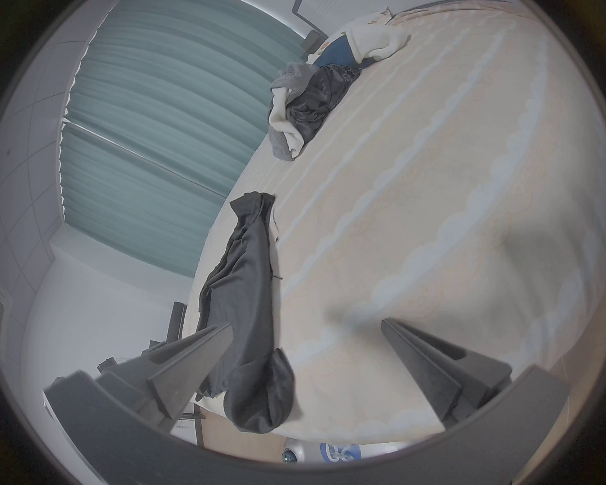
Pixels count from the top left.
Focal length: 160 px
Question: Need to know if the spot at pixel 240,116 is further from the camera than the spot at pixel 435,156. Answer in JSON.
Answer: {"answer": true}

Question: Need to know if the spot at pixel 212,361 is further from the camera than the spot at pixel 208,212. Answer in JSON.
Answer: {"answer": false}

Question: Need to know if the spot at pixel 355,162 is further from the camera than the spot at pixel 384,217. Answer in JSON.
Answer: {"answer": true}

